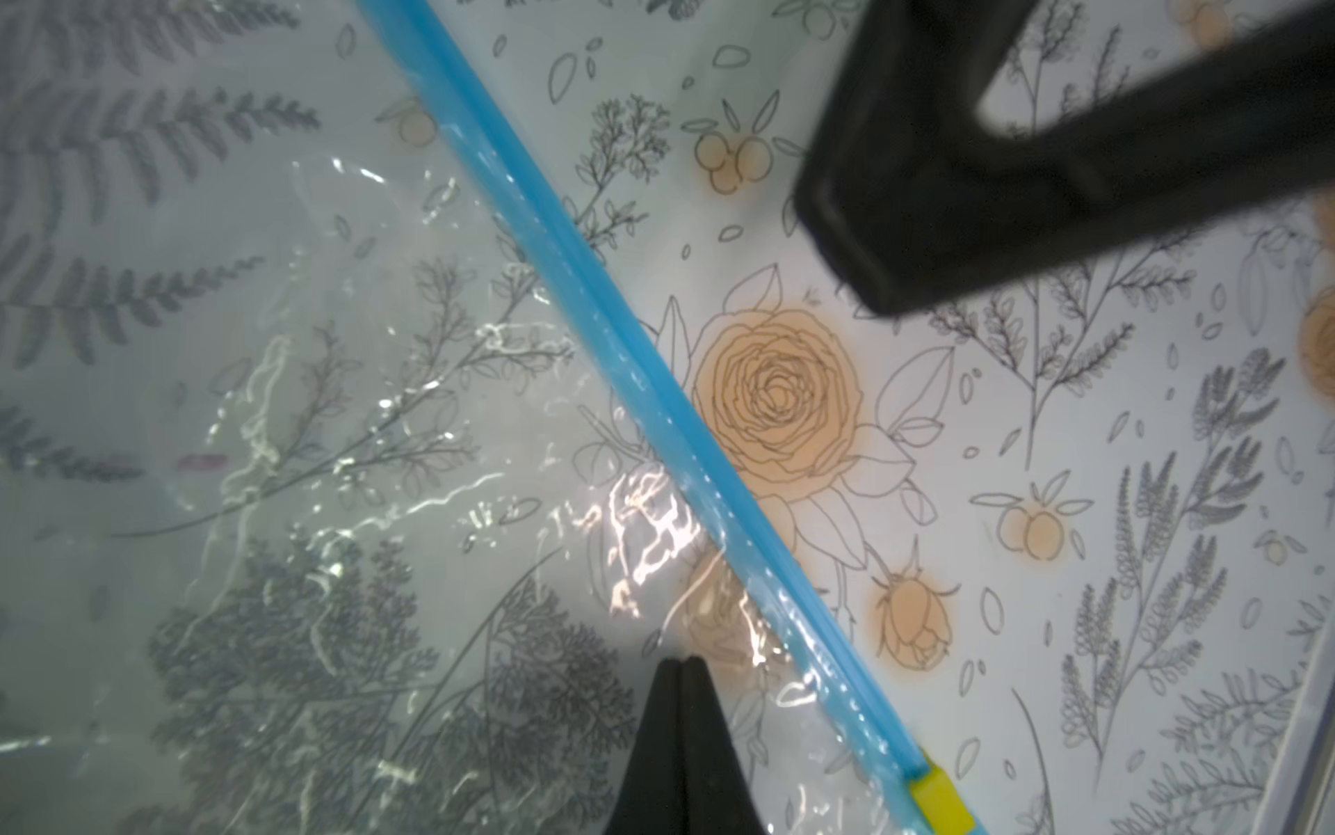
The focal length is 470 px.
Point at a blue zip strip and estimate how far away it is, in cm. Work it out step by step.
Pixel: (414, 36)
Opposite edges: (637, 422), (682, 392)
Span in pixels = √((682 - 637)² + (422 - 392)²) = 54 px
True span ≈ 1.1 cm
Distance = focal length × true span / span in pixels = 470 × 1.1 / 54 = 9.6 cm
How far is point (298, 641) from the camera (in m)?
0.09
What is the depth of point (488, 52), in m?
0.10
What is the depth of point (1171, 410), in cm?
11.8
